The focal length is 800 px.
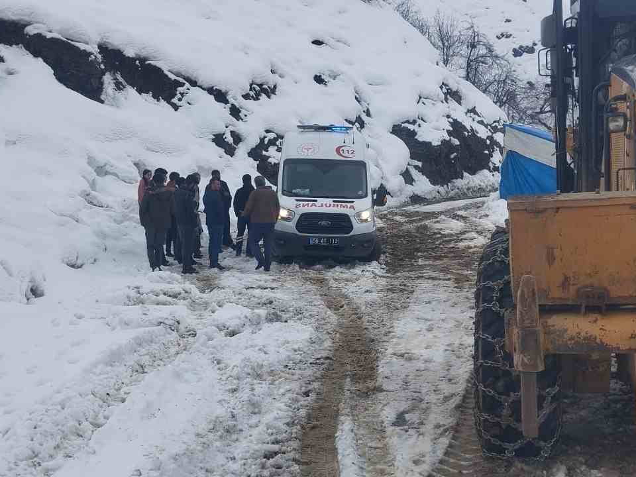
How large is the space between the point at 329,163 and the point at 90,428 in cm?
959

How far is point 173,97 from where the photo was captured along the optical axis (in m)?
23.1

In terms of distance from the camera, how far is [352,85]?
31360mm

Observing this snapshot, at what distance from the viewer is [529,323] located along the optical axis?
402 cm

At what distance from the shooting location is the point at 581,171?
22.3 feet

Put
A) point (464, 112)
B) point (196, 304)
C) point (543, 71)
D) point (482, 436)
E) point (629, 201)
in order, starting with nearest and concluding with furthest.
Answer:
point (629, 201), point (482, 436), point (543, 71), point (196, 304), point (464, 112)

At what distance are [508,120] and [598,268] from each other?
46700 millimetres

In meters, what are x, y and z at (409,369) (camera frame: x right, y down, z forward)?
(0.84, 1.19, 7.23)

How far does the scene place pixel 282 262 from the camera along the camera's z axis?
559 inches

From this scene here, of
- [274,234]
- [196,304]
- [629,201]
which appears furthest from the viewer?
[274,234]

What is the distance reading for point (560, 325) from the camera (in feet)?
13.4

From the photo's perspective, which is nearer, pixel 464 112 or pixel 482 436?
pixel 482 436

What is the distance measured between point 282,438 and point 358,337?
3094 mm

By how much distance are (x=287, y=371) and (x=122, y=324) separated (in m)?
2.01

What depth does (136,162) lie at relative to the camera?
18.9 m

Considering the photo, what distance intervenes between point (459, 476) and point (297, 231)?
29.9 ft

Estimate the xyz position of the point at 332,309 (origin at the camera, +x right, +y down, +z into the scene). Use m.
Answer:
(0.18, 0.90, 10.10)

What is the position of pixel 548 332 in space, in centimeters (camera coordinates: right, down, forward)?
(119, 48, 407)

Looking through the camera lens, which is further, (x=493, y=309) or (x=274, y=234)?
(x=274, y=234)

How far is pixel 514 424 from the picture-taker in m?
4.62

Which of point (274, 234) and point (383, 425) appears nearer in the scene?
point (383, 425)

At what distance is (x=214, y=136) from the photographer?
22786 mm

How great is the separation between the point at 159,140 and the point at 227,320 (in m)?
12.5
